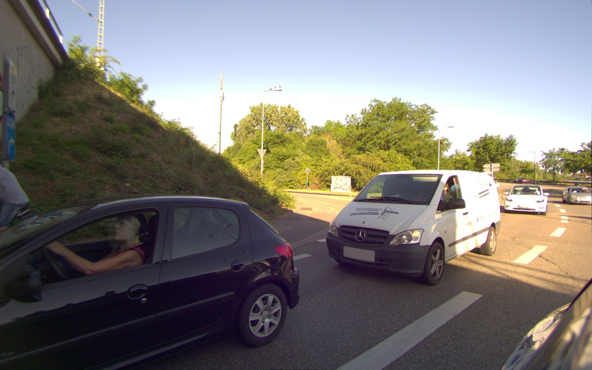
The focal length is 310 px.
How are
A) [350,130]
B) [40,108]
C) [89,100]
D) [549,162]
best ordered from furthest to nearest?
[549,162] → [350,130] → [89,100] → [40,108]

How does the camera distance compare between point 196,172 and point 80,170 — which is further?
point 196,172

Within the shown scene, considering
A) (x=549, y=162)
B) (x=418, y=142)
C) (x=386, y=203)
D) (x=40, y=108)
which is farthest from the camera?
(x=549, y=162)

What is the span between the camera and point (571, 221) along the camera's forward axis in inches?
536

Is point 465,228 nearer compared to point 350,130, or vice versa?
point 465,228

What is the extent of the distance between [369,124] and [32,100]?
48.4 m

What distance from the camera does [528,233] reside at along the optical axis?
10021mm

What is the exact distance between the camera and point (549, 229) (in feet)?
35.8

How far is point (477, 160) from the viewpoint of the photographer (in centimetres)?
5078

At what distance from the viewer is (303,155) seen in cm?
4771

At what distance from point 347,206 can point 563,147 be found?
95898mm

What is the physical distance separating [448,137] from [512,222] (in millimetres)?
40122

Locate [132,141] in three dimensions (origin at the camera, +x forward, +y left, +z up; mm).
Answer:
(10946, 5704, 1389)

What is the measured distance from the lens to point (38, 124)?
9.81 m

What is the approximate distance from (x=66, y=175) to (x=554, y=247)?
41.8 feet

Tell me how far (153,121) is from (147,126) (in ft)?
2.00

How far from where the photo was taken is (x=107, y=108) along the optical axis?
12.6m

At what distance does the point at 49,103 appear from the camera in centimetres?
1122

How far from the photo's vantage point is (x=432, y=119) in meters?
49.9

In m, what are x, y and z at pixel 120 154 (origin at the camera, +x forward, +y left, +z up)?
(9.90, 5.55, 0.82)

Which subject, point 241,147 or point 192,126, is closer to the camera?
point 192,126

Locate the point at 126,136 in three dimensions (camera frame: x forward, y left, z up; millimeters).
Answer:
(11227, 6063, 1590)

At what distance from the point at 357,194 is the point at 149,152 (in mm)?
8062
